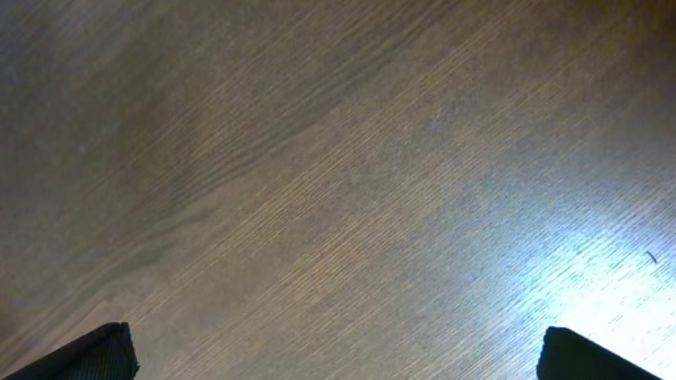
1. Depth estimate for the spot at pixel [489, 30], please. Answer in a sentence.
The spot at pixel [489, 30] is at a depth of 29.5 centimeters.
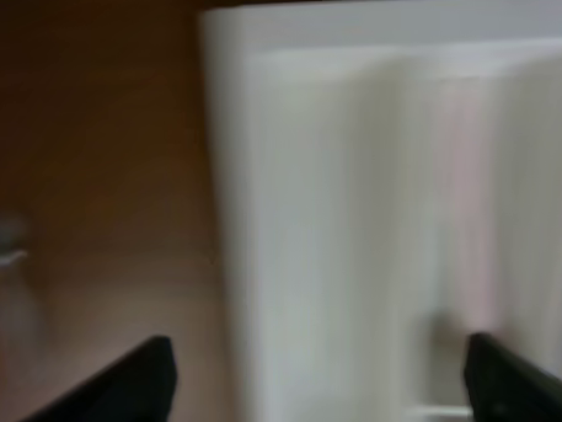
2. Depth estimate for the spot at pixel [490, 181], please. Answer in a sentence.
The spot at pixel [490, 181] is at a depth of 23.0 centimeters.
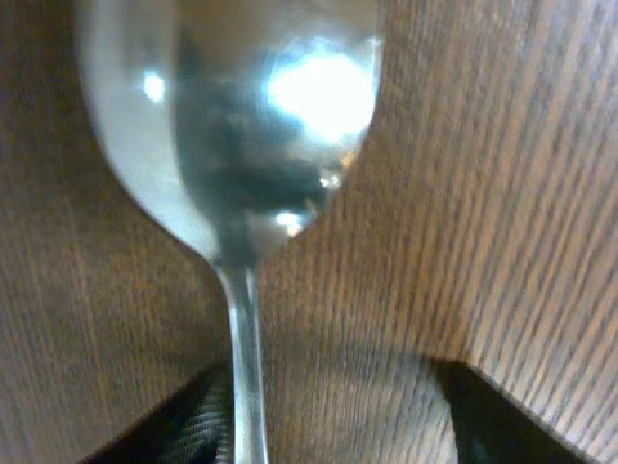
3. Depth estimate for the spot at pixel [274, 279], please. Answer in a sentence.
The spot at pixel [274, 279] is at a depth of 8.5 centimeters.
